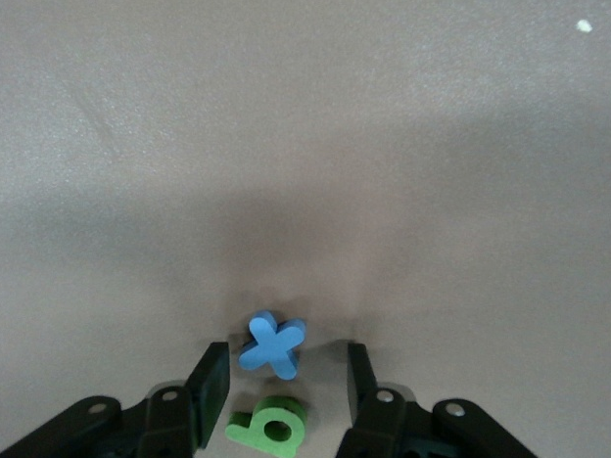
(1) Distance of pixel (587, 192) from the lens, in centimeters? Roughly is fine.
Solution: About 14 centimeters from the camera.
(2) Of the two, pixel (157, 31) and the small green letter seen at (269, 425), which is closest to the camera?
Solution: Closer: pixel (157, 31)
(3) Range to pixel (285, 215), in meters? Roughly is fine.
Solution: Around 0.15 meters.
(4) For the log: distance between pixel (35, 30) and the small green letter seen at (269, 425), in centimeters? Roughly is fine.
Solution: roughly 18 centimeters
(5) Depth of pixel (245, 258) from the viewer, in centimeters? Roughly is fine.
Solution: About 15 centimeters from the camera.
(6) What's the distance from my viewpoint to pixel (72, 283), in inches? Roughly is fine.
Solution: Roughly 6 inches from the viewpoint.
